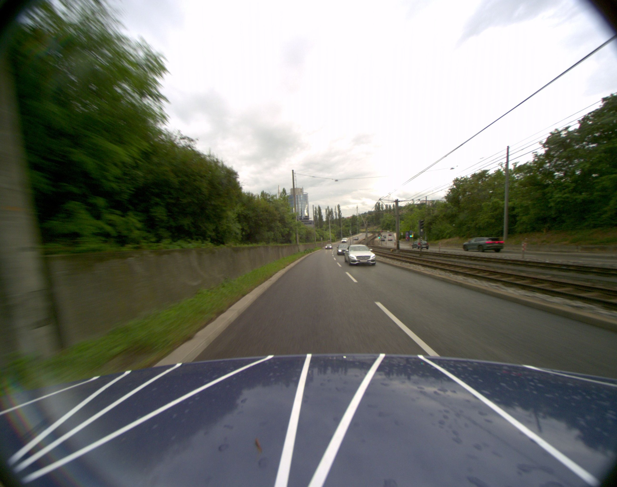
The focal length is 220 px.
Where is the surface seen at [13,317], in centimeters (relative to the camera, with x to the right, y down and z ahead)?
(-320, 77, 234)

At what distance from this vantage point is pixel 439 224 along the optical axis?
163 feet

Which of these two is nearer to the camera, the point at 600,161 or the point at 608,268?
the point at 608,268

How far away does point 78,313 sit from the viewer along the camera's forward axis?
9.78ft

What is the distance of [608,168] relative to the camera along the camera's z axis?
57.8 ft

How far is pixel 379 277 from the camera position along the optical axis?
33.2 ft

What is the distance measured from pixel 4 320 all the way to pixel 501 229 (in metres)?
38.3

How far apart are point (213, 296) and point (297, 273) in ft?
20.5

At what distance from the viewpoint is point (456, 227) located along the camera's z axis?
4283 centimetres

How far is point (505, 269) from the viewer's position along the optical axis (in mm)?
10287

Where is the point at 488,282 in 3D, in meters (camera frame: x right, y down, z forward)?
(6.67, 1.38, 8.10)

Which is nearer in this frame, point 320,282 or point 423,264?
point 320,282

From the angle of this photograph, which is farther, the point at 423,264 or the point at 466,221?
the point at 466,221

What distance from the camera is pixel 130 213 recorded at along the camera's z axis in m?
6.16

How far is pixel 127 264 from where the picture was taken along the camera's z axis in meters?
3.89

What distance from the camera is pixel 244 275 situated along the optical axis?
961cm

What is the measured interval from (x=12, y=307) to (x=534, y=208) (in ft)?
113

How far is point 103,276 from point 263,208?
12.0 meters

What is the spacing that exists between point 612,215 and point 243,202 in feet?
91.6

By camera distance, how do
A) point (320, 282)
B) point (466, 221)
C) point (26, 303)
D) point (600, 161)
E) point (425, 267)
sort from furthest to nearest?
point (466, 221), point (600, 161), point (425, 267), point (320, 282), point (26, 303)

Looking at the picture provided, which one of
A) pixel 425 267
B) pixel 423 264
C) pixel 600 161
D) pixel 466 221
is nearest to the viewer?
pixel 425 267

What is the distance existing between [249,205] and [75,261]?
12587 mm

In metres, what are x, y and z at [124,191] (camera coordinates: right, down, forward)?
(-4.33, -1.27, 5.06)
